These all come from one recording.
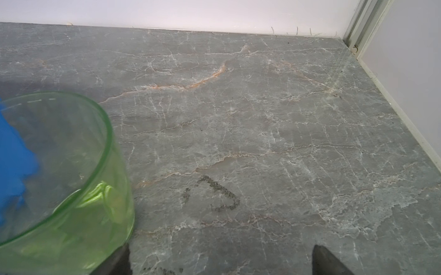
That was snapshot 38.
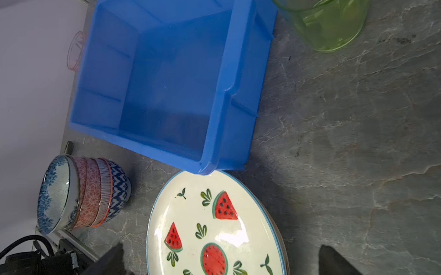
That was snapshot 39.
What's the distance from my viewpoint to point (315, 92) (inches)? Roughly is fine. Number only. 9
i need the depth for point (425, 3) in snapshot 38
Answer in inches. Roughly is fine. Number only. 11
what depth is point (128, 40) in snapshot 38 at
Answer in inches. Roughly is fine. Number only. 13
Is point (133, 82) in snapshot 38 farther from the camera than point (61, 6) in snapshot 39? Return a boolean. false
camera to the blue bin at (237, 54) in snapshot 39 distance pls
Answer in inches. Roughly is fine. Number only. 8
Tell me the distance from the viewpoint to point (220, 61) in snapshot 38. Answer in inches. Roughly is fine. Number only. 13
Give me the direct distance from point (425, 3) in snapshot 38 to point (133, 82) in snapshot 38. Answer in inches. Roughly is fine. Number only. 16
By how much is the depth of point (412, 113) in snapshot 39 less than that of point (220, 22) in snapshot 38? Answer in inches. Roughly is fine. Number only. 8
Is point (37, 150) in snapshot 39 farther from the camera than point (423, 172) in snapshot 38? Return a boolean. true
